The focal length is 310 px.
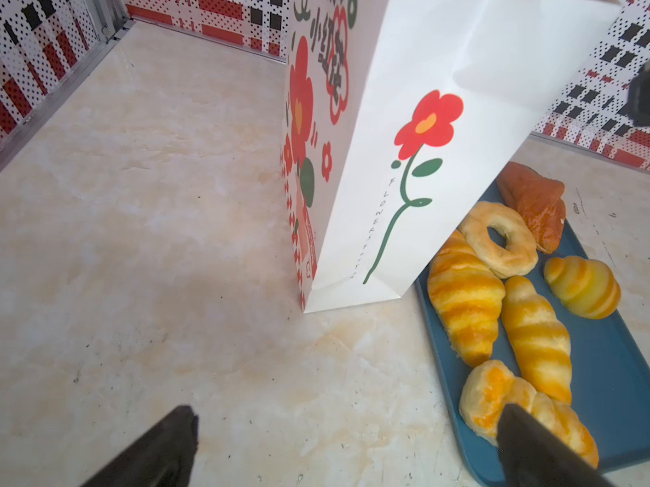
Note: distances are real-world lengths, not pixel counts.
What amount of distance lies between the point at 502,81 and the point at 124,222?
1.135ft

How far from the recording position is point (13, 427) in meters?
0.237

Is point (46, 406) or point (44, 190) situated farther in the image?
point (44, 190)

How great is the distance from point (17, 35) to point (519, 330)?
0.662 metres

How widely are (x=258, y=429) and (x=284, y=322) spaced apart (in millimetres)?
87

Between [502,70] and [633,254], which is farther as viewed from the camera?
[633,254]

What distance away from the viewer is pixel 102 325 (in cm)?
27.9

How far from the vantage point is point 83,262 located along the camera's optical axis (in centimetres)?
30.3

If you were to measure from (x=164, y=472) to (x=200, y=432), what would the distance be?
19.2cm

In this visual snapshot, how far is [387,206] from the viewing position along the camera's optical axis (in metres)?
0.206

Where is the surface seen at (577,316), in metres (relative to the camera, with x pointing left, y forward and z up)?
(-0.316, 0.363, -0.085)

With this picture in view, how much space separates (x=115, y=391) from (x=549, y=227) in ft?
1.634

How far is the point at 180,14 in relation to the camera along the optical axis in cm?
52.9

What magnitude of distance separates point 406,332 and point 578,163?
0.500 metres

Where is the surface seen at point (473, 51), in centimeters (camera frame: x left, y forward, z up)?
(-6.4, 13.0, 7.7)

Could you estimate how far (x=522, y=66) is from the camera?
0.445 ft

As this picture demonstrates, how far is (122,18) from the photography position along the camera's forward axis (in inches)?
20.74

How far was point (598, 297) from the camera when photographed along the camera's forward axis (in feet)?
1.109

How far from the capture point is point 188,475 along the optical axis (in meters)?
0.098

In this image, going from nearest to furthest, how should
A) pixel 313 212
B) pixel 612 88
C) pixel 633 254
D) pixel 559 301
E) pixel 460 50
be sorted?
pixel 460 50, pixel 313 212, pixel 559 301, pixel 633 254, pixel 612 88

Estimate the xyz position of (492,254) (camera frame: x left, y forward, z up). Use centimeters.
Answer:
(-19.9, 35.3, -1.3)

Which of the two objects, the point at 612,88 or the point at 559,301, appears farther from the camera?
the point at 612,88

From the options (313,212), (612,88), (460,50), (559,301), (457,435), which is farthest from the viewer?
(612,88)
